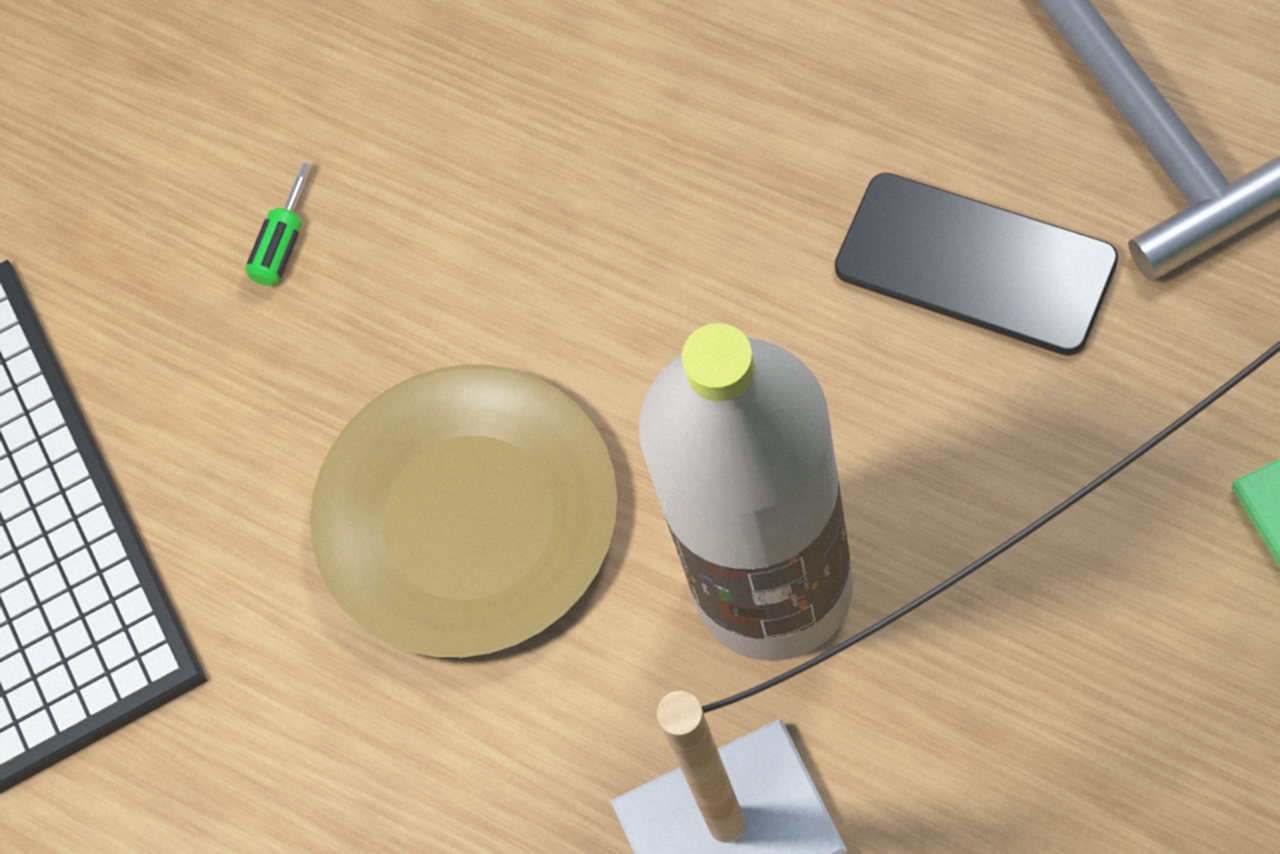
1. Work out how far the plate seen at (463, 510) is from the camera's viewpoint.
1.35 m
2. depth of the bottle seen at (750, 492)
1.08 m
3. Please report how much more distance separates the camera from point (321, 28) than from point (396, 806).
0.20 m
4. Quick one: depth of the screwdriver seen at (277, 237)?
1.41 m
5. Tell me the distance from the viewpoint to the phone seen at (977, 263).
1.36 m
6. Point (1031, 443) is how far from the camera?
1.32 m
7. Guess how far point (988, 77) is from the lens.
1.42 m
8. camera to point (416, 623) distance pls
1.32 m
